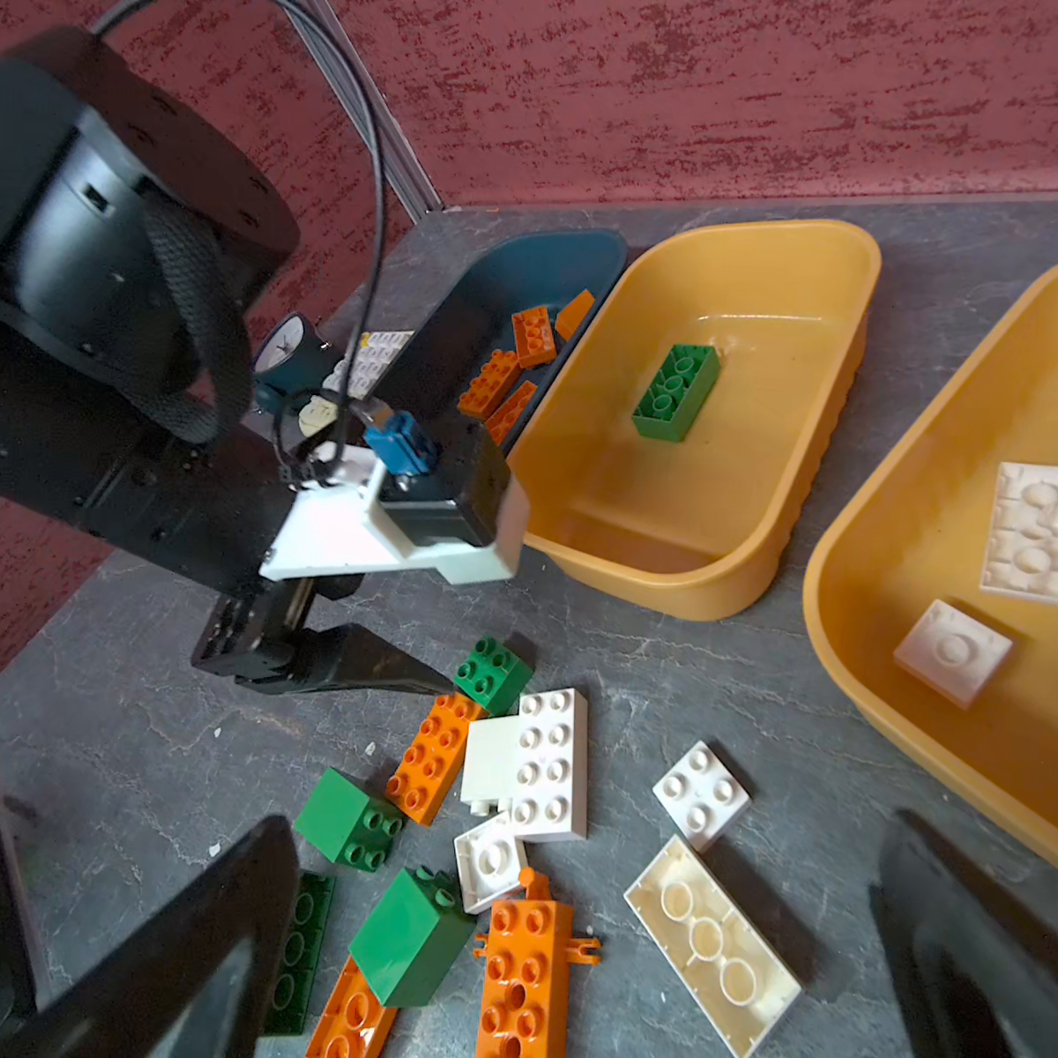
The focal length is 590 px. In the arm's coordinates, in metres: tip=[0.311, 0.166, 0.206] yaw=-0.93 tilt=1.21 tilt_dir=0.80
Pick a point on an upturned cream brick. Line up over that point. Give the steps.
Upturned cream brick: pixel (711, 944)
Spot straight below the gripper: (760, 975)
Offset right in the picture ~ -0.017 m
Offset up in the picture ~ 0.009 m
Picture right, in the arm's axes = (cos(yaw), sin(yaw)) = (cos(-0.93), sin(-0.93)) = (0.598, -0.802)
Picture up, in the arm's axes = (-sin(yaw), cos(yaw)) = (0.802, 0.598)
Move = offset right * picture right + offset up * picture up = -0.017 * (0.598, -0.802) + 0.009 * (0.802, 0.598) = (-0.003, 0.019) m
Goal = tip + move = (0.311, 0.166) + (-0.003, 0.019) = (0.308, 0.185) m
Distance to move = sqrt((-0.003)**2 + 0.019**2) = 0.019 m
Lined up before moving (within 0.02 m)? 0.019 < 0.02, so yes
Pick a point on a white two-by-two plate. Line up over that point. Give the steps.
White two-by-two plate: pixel (700, 794)
Spot straight below the gripper: (760, 975)
Offset right in the picture ~ -0.016 m
Offset up in the picture ~ 0.062 m
Picture right, in the arm's axes = (cos(yaw), sin(yaw)) = (cos(-0.93), sin(-0.93)) = (0.598, -0.802)
Picture up, in the arm's axes = (-sin(yaw), cos(yaw)) = (0.802, 0.598)
Move = offset right * picture right + offset up * picture up = -0.016 * (0.598, -0.802) + 0.062 * (0.802, 0.598) = (0.040, 0.050) m
Goal = tip + move = (0.311, 0.166) + (0.040, 0.050) = (0.351, 0.216) m
Distance to move = sqrt(0.040**2 + 0.050**2) = 0.064 m
Lined up before moving (within 0.02 m)? 0.064 >= 0.02, so no
